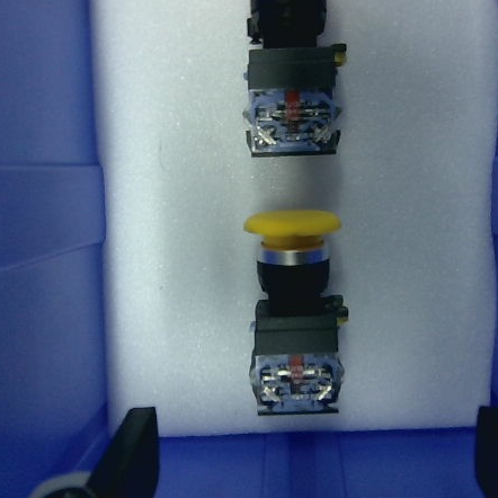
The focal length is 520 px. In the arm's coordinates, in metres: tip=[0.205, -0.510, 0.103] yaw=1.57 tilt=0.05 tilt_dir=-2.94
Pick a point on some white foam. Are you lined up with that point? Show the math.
White foam: pixel (407, 179)
Spot straight below the gripper: (315, 370)
Offset right in the picture ~ 0.042 m
Offset up in the picture ~ 0.074 m
Picture right, in the arm's axes = (cos(yaw), sin(yaw)) = (cos(1.57), sin(1.57)) = (0.001, 1.000)
Picture up, in the arm's axes = (-sin(yaw), cos(yaw)) = (-1.000, 0.001)
Move = offset right * picture right + offset up * picture up = 0.042 * (0.001, 1.000) + 0.074 * (-1.000, 0.001) = (-0.074, 0.042) m
New position = tip + move = (0.205, -0.510) + (-0.074, 0.042) = (0.131, -0.468) m
Distance to move = sqrt((-0.074)**2 + 0.042**2) = 0.085 m
Lined up (within 0.02 m)? 0.085 >= 0.02, so no
